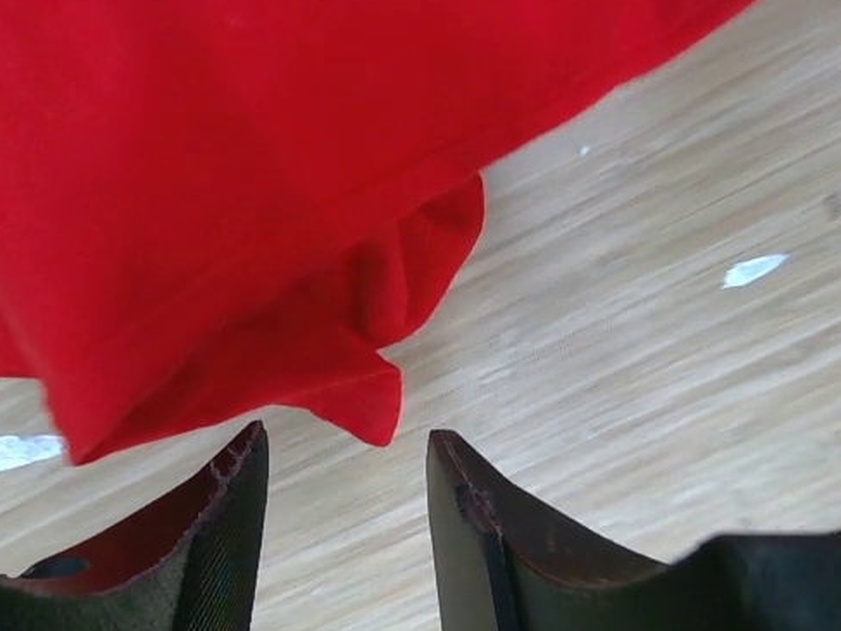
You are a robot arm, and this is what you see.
<question>Moving the red cloth at (x=205, y=154) the greatest distance sideways to touch a side border, which border, left or right, would it touch?</question>
<answer>right</answer>
<question>Suppose the planner mirrors the frame horizontally. Which side, left or right, holds the red cloth at (x=205, y=154)?</question>
<answer>right</answer>
